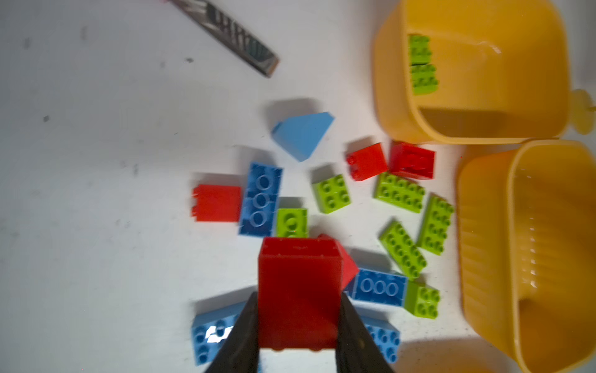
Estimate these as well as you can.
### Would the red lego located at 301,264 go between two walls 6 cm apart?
yes

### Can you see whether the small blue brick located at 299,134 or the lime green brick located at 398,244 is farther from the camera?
the lime green brick

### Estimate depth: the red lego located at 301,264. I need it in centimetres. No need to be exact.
around 8 cm

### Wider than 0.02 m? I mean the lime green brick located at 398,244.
yes

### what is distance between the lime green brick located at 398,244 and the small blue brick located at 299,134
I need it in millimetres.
around 169 mm

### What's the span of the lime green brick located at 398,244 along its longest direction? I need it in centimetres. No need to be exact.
around 6 cm

